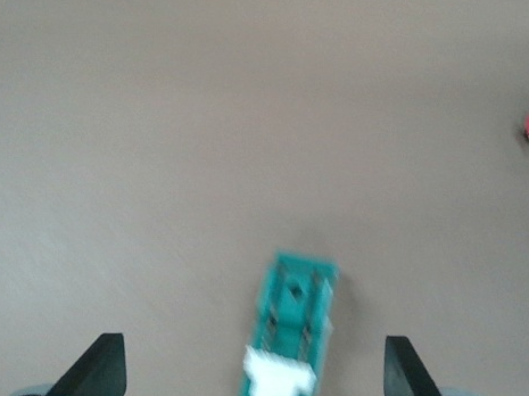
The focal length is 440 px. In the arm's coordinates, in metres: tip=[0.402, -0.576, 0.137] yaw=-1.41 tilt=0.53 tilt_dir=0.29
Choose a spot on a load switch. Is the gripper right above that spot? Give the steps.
Load switch: pixel (290, 337)
Where the gripper would land: (278, 373)
Error right in the picture ~ 0.007 m
Error up in the picture ~ 0.020 m
Picture right, in the arm's axes = (cos(yaw), sin(yaw)) = (cos(-1.41), sin(-1.41)) = (0.160, -0.987)
Picture up, in the arm's axes = (-sin(yaw), cos(yaw)) = (0.987, 0.160)
Move = error right * picture right + error up * picture up = 0.007 * (0.160, -0.987) + 0.020 * (0.987, 0.160) = (0.021, -0.004) m
Goal = tip + move = (0.402, -0.576) + (0.021, -0.004) = (0.423, -0.580) m
Length of the move = sqrt(0.021**2 + (-0.004)**2) = 0.021 m
Lined up (within 0.02 m)? 0.021 >= 0.02, so no
